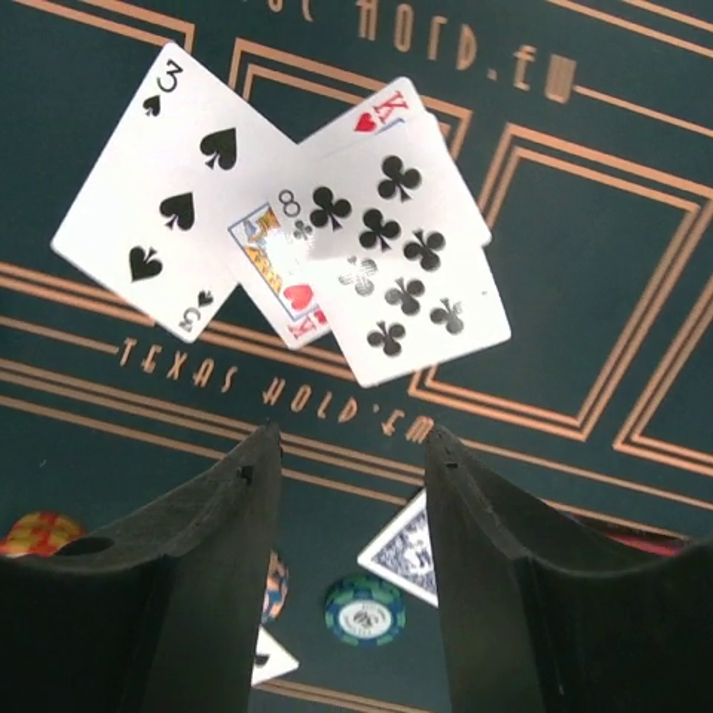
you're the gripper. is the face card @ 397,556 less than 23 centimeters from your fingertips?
yes
